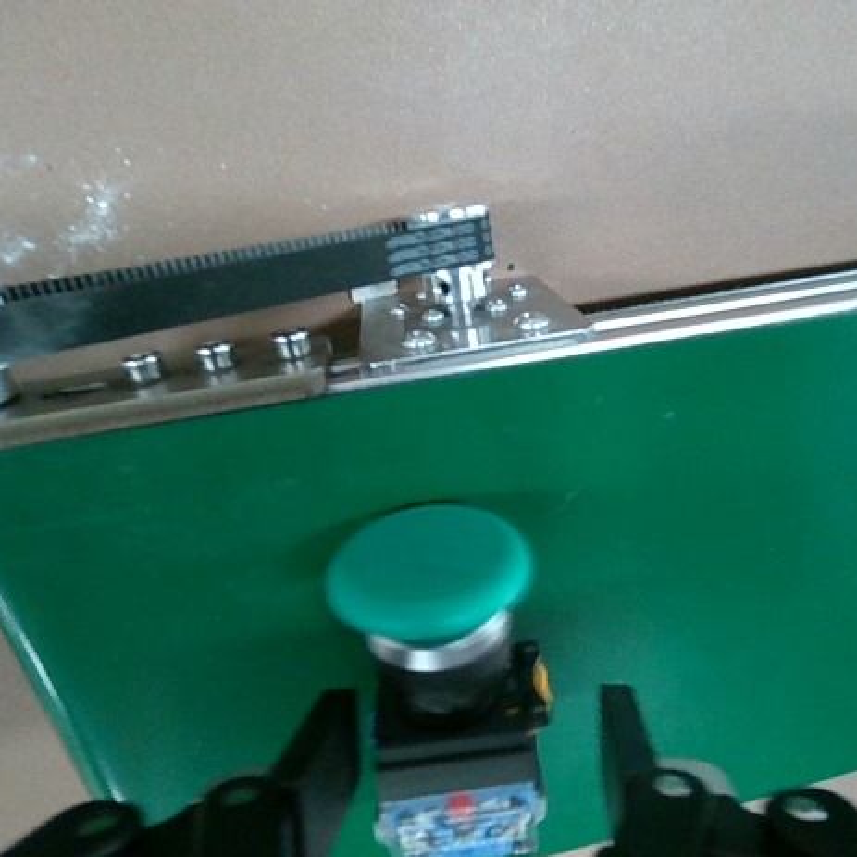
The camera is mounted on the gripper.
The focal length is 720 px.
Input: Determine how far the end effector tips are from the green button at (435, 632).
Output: around 0.040 meters
